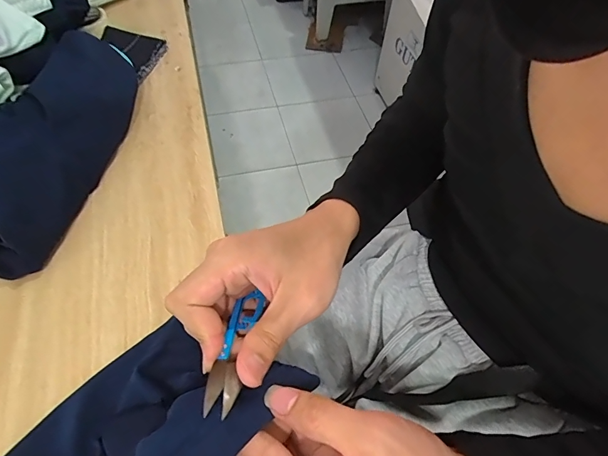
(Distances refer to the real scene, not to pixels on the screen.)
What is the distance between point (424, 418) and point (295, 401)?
21.1cm

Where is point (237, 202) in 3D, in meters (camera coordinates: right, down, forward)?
(-0.273, -0.106, 1.603)

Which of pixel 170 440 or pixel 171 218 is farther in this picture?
pixel 171 218

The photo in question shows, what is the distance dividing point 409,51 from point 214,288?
1.629 metres

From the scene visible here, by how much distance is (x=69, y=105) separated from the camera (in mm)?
596

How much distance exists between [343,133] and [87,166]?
4.607ft

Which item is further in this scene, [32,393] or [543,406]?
[32,393]

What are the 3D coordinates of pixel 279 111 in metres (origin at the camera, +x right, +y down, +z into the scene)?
(-0.118, -0.571, 1.923)

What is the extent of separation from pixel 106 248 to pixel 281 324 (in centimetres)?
38.2

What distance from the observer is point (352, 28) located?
2.242m

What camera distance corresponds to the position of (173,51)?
31.40 inches

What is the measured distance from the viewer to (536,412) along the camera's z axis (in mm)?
349

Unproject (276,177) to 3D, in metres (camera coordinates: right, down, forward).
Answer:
(-0.119, -0.220, 1.708)

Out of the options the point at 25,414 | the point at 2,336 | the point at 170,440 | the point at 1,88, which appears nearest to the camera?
the point at 170,440

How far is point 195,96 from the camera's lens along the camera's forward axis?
0.718m

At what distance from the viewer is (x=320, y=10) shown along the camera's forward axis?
2.065 metres

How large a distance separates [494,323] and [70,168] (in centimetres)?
61.2

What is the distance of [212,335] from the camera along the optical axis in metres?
0.245

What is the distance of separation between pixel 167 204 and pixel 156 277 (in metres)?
0.122

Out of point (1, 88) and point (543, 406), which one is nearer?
point (543, 406)

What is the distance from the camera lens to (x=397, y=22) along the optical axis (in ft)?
5.311

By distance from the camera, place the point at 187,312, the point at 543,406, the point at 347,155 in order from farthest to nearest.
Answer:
the point at 347,155
the point at 543,406
the point at 187,312

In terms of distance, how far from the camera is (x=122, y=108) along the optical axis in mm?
668
